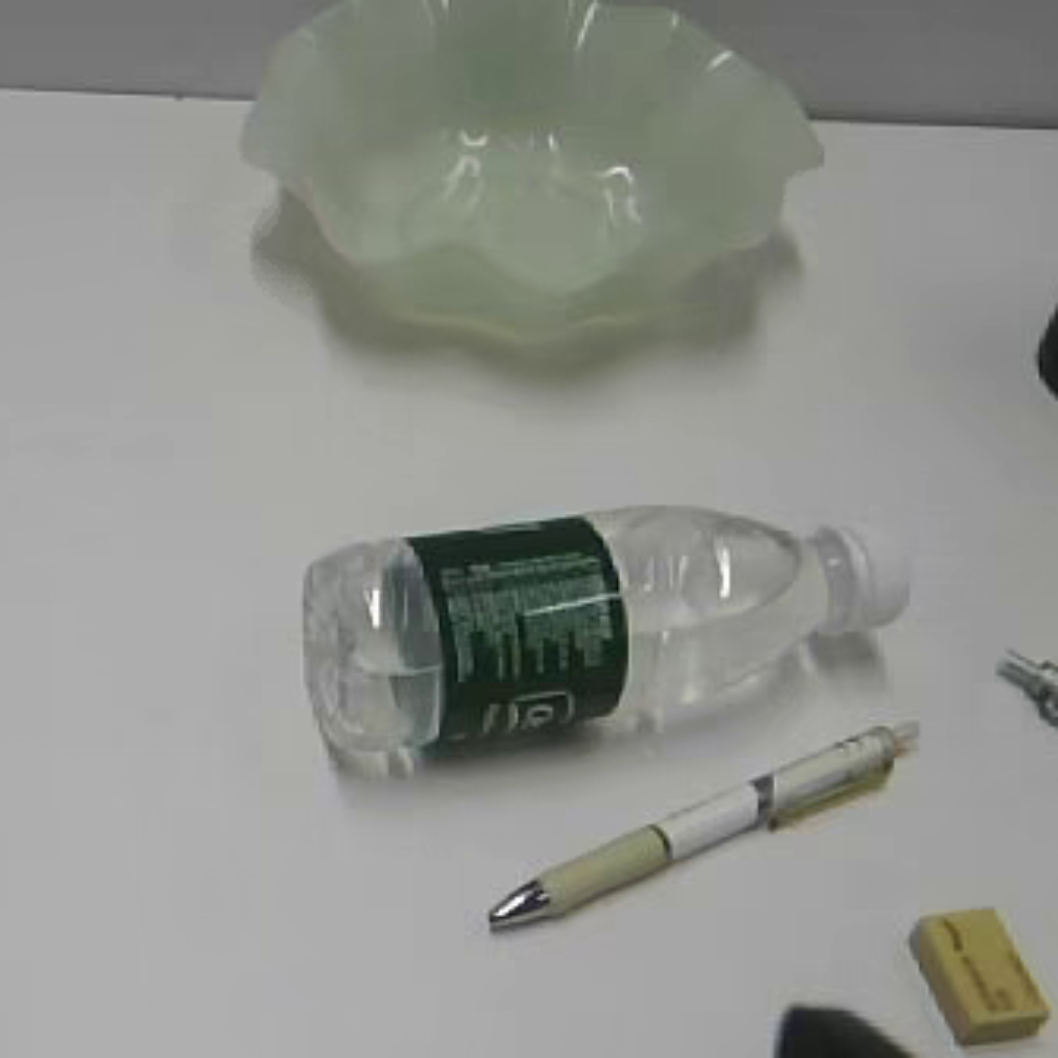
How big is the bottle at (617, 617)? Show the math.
Physical size ≈ 17.7 cm
Endpoints: (307, 657), (908, 580)
Size in pixels = √((908 - 307)² + (657 - 580)²) = 606 px
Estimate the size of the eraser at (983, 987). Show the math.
Physical size ≈ 3.4 cm
Endpoints: (943, 915), (1010, 1036)
Size in pixels = √((1010 - 943)² + (1036 - 915)²) = 138 px
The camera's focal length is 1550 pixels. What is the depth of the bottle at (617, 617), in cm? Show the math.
Distance = focal length × physical size / size in pixels = 1550 × 17.7 / 606 = 45.3 cm
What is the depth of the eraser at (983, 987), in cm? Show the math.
Distance = focal length × physical size / size in pixels = 1550 × 3.4 / 138 = 38.2 cm
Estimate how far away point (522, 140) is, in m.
0.655
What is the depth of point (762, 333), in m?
0.596
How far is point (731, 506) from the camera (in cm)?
52.9
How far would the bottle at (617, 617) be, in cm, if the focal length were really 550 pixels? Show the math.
Distance = focal length × physical size / size in pixels = 550 × 17.7 / 606 = 16.1 cm
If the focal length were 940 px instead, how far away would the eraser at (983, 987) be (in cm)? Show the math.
Distance = focal length × physical size / size in pixels = 940 × 3.4 / 138 = 23.2 cm
